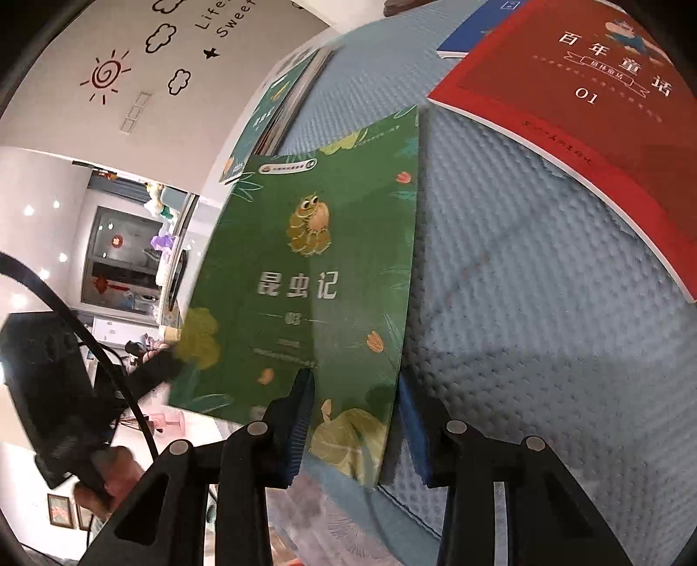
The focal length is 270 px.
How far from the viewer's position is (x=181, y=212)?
1338mm

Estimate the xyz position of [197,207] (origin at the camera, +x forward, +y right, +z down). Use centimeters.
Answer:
(60.9, -42.0, -28.0)

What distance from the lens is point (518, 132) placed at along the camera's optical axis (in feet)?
0.24

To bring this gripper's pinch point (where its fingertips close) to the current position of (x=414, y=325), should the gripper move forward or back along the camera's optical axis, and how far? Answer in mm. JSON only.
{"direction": "back", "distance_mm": 19}

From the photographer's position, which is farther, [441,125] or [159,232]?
[159,232]

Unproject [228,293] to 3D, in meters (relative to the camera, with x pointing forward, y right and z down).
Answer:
(0.158, -0.079, -0.010)

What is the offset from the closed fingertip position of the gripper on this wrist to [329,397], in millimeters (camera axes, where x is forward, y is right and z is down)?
(2, -12, 8)

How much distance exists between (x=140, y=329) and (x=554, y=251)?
4876mm

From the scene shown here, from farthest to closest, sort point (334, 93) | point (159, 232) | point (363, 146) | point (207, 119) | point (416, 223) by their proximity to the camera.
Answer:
point (159, 232)
point (207, 119)
point (334, 93)
point (363, 146)
point (416, 223)

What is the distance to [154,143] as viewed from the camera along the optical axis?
37.27 inches

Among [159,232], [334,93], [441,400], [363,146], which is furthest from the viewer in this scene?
[159,232]

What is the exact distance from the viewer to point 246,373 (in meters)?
0.14

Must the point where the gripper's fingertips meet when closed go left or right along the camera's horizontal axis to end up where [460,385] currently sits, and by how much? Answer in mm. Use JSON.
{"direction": "right", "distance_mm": 39}

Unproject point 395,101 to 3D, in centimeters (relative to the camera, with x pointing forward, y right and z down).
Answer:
(14.1, 3.0, -14.2)

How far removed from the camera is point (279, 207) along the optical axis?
7.01 inches

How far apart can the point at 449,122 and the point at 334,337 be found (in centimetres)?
13.1

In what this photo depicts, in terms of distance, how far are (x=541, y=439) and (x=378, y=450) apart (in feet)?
0.23

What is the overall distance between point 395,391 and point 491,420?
43 millimetres

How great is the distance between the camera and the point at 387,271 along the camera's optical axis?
122 mm

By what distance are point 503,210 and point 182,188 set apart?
1.66 m

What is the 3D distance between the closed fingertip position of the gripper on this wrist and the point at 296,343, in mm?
41

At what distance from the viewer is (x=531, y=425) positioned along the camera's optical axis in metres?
0.07

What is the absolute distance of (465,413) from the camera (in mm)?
88

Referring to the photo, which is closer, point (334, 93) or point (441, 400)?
point (441, 400)

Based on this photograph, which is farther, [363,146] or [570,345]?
[363,146]

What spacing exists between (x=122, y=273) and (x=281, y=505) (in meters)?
4.93

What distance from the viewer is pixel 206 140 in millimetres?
1137
